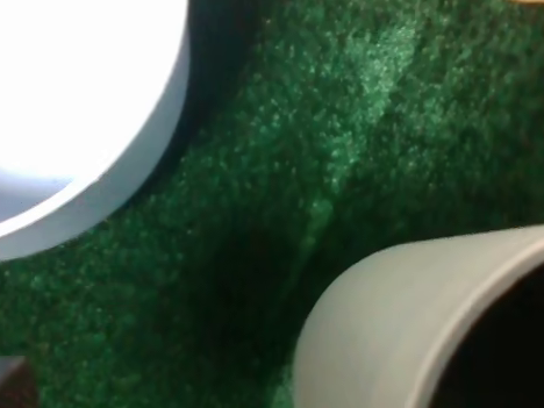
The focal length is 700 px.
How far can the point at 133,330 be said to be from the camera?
18.4cm

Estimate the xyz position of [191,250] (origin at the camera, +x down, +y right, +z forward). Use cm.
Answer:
(1.2, -2.2, 18.8)

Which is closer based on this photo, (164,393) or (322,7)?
(164,393)

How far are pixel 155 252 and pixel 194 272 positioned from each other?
0.01 metres

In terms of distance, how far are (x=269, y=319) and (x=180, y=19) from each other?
3.25 inches

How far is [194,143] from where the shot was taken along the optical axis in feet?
0.63

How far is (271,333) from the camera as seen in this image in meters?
0.18

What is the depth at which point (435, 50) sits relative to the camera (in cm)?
20.2

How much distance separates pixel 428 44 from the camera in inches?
7.95

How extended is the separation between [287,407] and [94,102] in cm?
9.6

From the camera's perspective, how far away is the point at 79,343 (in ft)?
0.60

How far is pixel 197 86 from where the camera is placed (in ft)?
0.64

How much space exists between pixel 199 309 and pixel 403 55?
9.1 cm

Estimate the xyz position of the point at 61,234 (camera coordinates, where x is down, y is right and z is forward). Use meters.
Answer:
(0.007, -0.047, 0.157)

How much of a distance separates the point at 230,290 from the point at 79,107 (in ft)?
0.21

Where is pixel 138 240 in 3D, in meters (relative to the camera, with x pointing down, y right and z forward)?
(0.009, -0.036, 0.188)

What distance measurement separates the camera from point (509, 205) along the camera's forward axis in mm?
195

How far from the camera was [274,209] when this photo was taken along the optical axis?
0.19 metres

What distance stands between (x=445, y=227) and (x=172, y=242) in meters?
0.07
